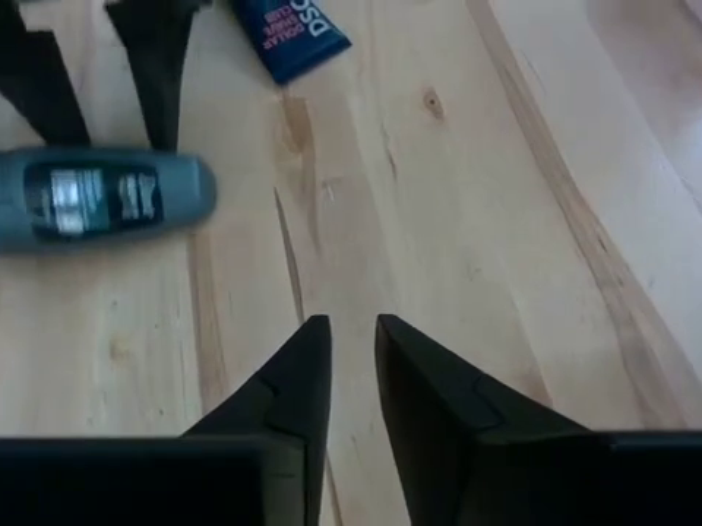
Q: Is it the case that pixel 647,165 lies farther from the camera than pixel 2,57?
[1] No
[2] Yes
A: [2] Yes
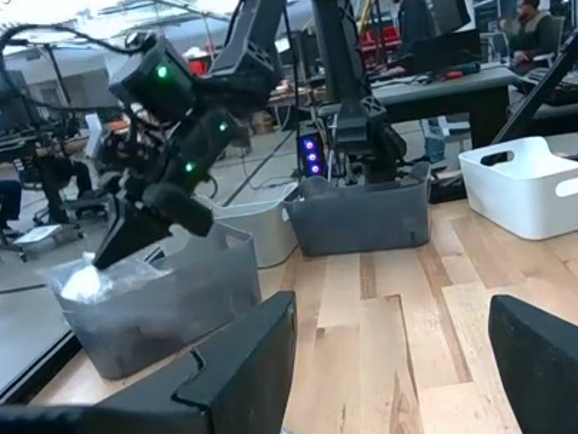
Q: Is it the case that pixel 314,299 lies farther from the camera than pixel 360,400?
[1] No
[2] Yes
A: [2] Yes
